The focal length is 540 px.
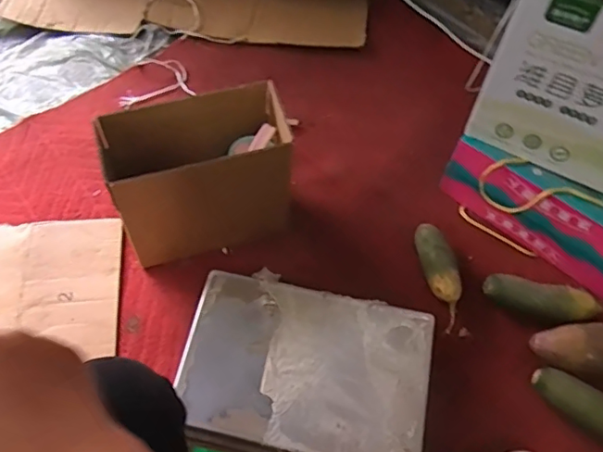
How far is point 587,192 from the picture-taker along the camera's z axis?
0.872 m

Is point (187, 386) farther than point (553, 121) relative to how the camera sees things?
No

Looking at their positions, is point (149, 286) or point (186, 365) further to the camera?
point (149, 286)

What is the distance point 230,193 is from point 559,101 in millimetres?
486

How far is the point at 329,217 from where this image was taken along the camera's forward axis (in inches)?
40.63

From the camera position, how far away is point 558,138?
84.5cm

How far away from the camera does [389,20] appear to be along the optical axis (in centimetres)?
124.5

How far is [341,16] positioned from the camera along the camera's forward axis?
1.265 metres

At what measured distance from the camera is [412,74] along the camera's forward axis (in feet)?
3.757

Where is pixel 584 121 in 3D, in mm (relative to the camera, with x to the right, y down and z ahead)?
(396, -144, 803)

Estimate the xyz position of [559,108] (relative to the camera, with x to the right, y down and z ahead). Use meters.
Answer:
(0.366, -0.164, 0.810)

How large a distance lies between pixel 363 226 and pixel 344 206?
5.5 centimetres

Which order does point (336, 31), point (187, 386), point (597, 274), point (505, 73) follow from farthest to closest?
point (336, 31), point (597, 274), point (505, 73), point (187, 386)

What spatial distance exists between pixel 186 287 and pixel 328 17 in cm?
72.0

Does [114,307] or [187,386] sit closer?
[187,386]

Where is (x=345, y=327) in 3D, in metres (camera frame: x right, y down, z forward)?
(0.062, 0.146, 0.766)

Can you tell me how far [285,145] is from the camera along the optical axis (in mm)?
780

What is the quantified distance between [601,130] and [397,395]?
1.543ft

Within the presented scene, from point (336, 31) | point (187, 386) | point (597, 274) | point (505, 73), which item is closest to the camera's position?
point (187, 386)

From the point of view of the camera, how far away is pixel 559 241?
92.4 centimetres

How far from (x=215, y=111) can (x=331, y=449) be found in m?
0.521

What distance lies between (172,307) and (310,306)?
0.837ft

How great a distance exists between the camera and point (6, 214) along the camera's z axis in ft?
3.231
